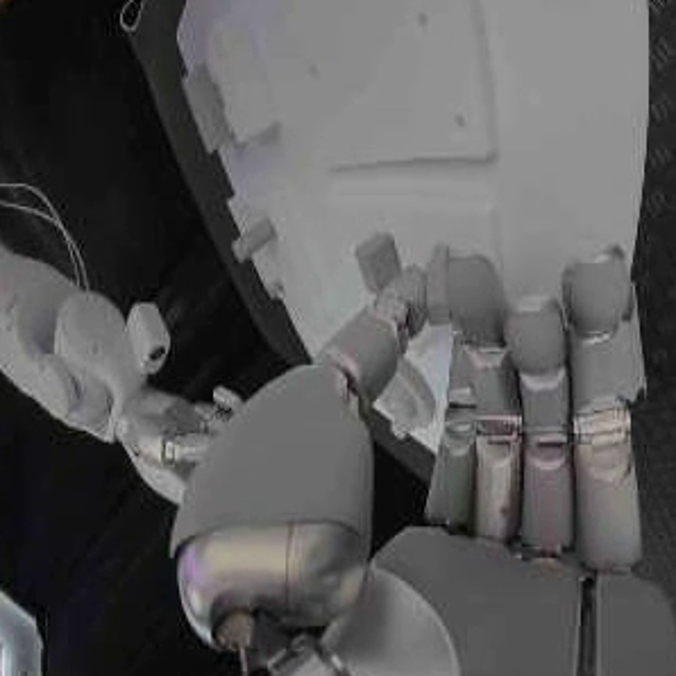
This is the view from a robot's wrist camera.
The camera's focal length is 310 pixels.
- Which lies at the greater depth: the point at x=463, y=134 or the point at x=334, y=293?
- The point at x=334, y=293 is further.
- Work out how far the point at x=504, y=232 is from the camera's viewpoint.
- I'd estimate 106mm.
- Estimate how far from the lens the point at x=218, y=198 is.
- Roughly 444mm from the viewpoint.
